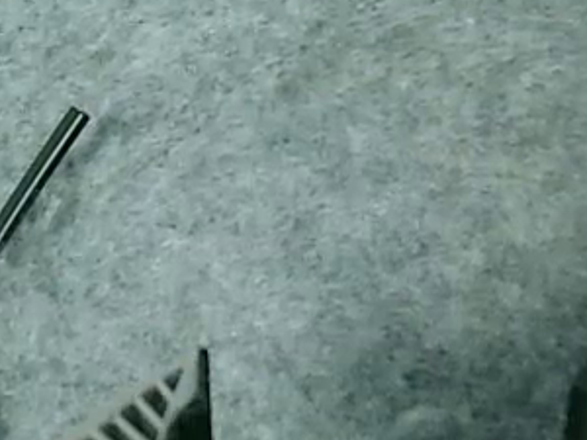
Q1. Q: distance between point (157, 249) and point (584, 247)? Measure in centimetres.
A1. Roughly 9.0 centimetres

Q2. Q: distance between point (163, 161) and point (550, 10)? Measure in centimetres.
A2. Roughly 9.3 centimetres

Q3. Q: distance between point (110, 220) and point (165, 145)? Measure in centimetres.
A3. Roughly 2.1 centimetres

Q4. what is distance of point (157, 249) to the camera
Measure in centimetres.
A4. Roughly 19.5 centimetres

